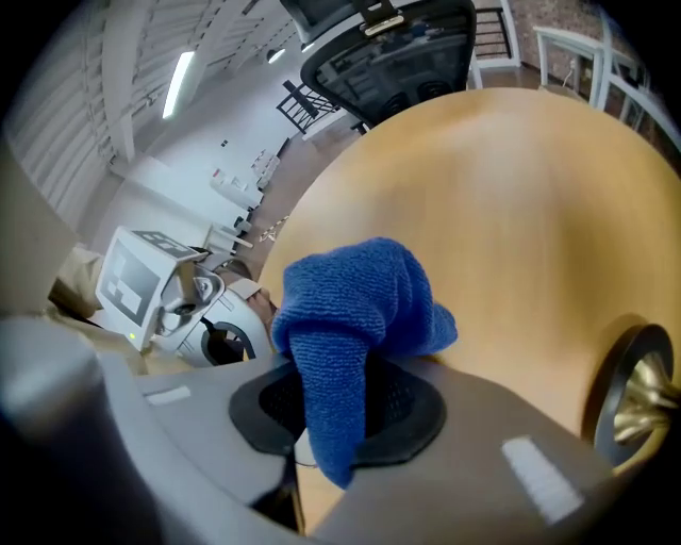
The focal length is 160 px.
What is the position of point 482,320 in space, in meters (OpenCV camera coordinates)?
(0.130, 0.050, 0.116)

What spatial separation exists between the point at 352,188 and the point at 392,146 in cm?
11.8

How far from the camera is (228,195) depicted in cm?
268.1

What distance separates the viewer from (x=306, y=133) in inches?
105.90

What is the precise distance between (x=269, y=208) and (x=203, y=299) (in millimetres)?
2927

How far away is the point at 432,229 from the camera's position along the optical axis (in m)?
0.174

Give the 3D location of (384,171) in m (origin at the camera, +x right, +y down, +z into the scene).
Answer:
(0.075, -0.165, 0.251)

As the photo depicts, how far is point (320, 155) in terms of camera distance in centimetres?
223.0

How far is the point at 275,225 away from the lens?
2.226m

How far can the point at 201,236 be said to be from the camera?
8.077 ft

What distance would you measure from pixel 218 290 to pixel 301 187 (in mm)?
2413

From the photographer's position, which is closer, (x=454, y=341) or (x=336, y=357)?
(x=336, y=357)

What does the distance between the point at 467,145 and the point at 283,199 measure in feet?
8.629

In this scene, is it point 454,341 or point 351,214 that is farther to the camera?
point 351,214

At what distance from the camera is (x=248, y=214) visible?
3018 millimetres

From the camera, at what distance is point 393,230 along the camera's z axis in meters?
0.207

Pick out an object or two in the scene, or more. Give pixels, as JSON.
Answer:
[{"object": "blue cloth", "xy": [358, 309]}]

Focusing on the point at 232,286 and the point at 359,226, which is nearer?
the point at 232,286
